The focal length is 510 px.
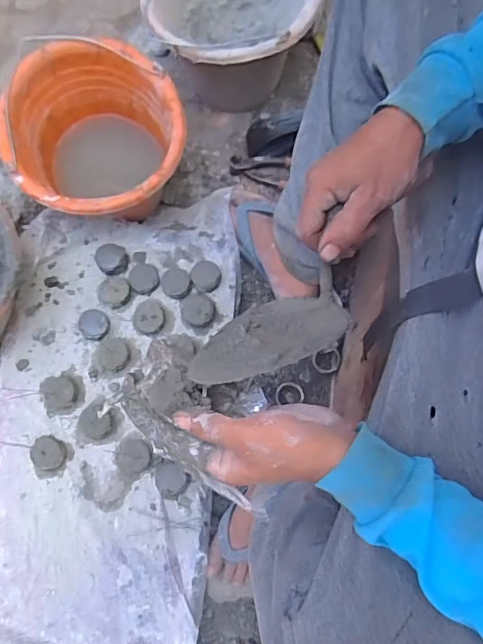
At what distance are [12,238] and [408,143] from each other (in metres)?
0.532

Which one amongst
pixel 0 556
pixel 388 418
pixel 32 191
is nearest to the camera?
pixel 388 418

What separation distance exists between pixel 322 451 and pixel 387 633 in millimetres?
137

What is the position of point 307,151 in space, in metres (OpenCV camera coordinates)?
(0.087, -0.208, 0.704)

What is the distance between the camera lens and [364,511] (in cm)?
33.2

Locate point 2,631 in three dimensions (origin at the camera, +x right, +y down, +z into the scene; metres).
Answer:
(-0.313, 0.410, 0.608)

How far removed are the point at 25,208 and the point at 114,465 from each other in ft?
1.548

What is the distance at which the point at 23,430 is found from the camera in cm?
70.5

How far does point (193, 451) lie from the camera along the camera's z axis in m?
0.368

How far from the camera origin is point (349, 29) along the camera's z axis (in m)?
0.614

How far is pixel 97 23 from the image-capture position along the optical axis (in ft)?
3.327

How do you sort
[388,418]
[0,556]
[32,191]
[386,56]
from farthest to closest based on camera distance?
[32,191] > [0,556] > [386,56] > [388,418]

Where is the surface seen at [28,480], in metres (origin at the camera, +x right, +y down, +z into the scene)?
(-0.295, 0.228, 0.680)

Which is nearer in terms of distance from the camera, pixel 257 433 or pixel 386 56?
pixel 257 433

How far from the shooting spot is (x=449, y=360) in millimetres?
433

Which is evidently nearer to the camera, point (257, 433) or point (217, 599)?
point (257, 433)

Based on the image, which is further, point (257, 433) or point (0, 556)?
point (0, 556)

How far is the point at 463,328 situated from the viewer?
43.9 centimetres

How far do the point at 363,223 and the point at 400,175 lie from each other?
4.4 cm

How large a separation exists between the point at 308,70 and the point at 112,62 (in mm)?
354

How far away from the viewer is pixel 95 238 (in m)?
0.804

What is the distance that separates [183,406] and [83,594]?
0.434 metres

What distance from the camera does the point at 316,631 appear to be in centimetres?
34.3
